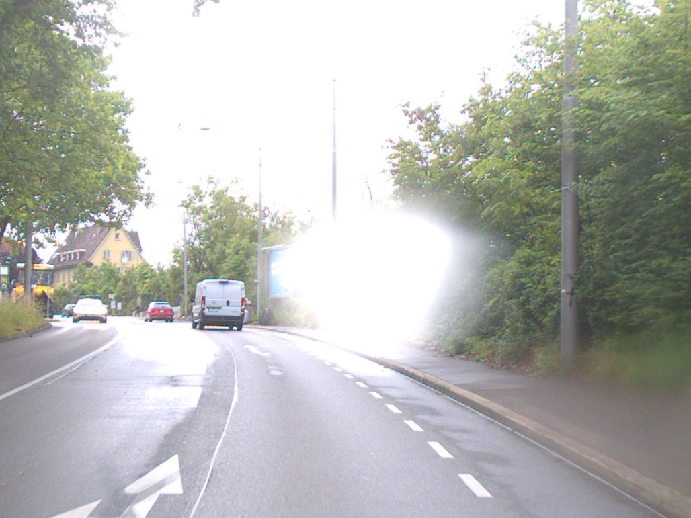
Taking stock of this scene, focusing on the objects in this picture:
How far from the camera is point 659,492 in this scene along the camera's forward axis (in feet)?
26.7

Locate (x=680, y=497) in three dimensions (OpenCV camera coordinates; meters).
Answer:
(2.38, 1.62, 7.79)

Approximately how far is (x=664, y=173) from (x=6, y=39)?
13582 mm

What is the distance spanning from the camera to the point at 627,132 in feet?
50.6

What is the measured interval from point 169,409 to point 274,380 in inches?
196

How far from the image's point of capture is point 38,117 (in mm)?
30326

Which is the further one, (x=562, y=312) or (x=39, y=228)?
(x=39, y=228)

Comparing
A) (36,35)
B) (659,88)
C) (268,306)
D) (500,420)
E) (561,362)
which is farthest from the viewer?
(268,306)

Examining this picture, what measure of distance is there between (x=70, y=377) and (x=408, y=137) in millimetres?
19267

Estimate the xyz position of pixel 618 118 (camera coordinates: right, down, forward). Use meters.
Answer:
(4.07, -2.00, 16.43)

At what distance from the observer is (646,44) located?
1503cm

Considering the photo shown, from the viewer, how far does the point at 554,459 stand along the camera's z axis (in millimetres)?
10374

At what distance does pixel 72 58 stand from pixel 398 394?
46.2 feet

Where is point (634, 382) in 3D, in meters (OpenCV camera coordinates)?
(3.90, 1.59, 14.76)

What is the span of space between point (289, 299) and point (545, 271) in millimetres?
39658

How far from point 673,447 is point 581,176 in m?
8.19

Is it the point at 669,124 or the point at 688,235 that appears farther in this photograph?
the point at 688,235

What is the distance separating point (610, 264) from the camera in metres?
17.1

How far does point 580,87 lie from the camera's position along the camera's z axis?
18004 mm

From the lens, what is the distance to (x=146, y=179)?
1840 inches

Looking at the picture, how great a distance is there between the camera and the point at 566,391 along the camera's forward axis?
51.0 ft

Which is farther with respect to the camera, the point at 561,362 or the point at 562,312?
the point at 562,312

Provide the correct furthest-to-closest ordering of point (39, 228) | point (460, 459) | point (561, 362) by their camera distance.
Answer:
point (39, 228), point (561, 362), point (460, 459)
